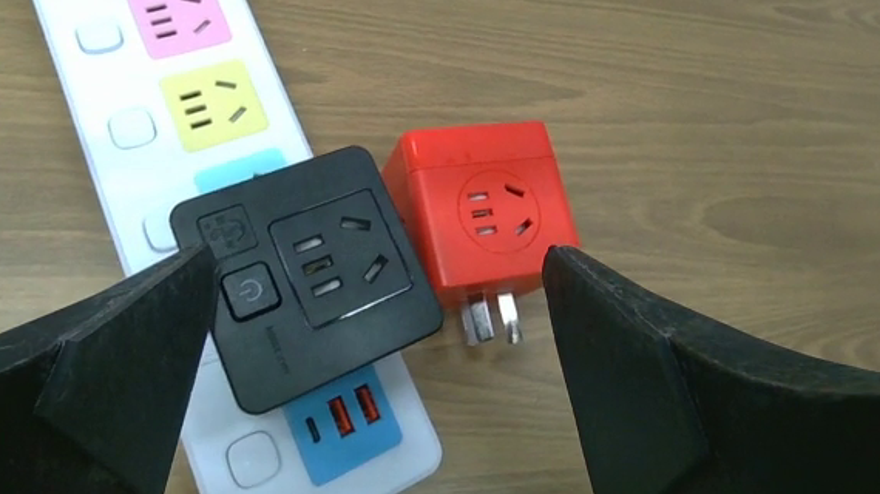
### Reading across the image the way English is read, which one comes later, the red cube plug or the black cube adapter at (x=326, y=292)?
The red cube plug.

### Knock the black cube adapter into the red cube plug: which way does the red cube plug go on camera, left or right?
Right.

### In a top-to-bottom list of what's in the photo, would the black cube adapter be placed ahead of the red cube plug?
No.

